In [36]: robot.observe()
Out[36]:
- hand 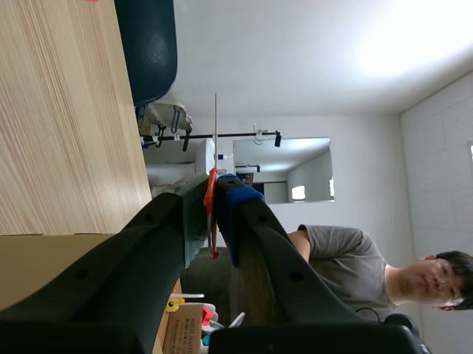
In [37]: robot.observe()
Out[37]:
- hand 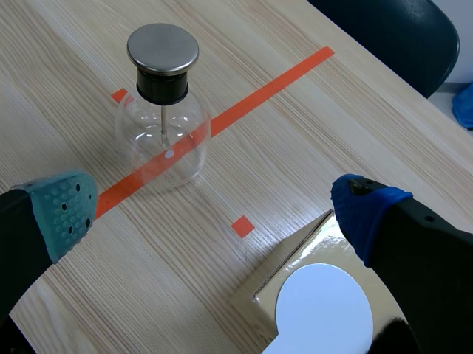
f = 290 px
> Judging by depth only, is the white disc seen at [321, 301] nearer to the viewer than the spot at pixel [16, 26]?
Yes.
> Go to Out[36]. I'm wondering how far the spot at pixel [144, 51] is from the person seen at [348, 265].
~0.88m.
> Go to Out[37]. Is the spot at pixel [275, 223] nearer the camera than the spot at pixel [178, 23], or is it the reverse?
The spot at pixel [275, 223].
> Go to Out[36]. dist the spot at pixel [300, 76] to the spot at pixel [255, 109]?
~0.59m.
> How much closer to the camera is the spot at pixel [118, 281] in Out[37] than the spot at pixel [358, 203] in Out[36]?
2.26m.
